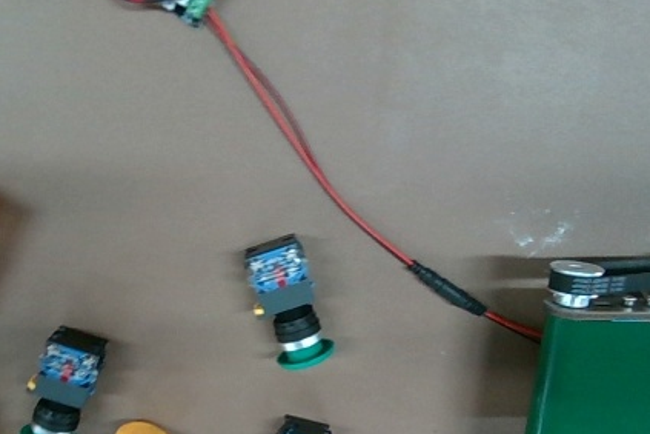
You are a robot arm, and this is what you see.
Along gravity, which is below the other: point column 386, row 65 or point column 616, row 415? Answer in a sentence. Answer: Point column 386, row 65 is lower.
